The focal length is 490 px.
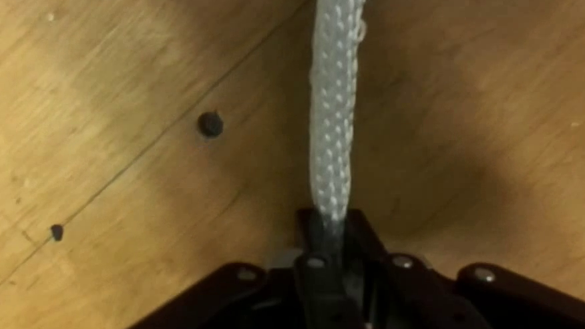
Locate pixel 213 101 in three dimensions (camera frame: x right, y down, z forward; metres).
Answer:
(-0.027, -0.022, 0.167)

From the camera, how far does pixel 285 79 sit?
0.547 ft

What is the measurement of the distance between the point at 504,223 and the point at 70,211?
15.5 cm

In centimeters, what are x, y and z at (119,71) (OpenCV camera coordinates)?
(-6.0, -3.2, 16.4)

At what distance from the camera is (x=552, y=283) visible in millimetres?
184

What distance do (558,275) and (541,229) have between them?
0.02 meters

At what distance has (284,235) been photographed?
177 millimetres

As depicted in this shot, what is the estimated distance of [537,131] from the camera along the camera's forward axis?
6.81 inches

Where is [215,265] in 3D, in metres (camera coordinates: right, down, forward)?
(-0.029, 0.037, 0.179)

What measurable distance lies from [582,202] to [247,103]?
119 mm

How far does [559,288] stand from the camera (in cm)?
18.4

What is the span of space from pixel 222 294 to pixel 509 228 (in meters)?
0.11

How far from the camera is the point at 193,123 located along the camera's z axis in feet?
0.55

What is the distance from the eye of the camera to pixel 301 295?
11.1 cm

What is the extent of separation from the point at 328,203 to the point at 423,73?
0.175 feet

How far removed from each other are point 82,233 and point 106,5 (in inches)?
3.24

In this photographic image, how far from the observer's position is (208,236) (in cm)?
17.6

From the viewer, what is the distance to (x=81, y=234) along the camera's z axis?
174mm
